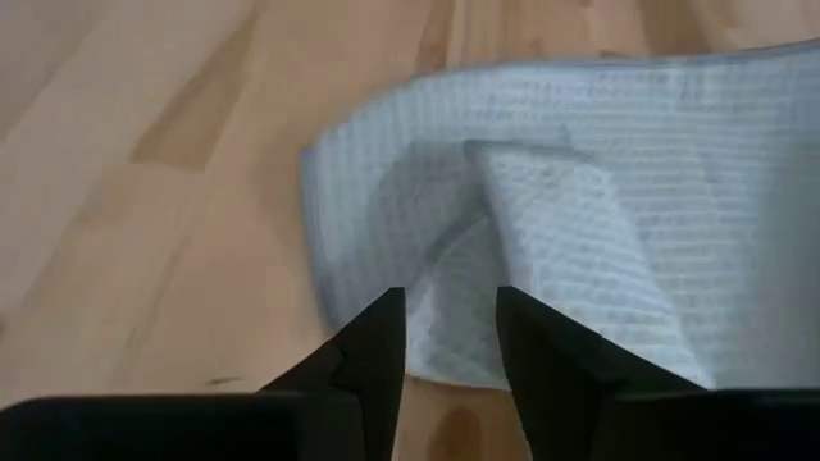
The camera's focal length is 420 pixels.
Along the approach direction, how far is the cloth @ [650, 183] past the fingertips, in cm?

8.3 cm

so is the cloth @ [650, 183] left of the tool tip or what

No

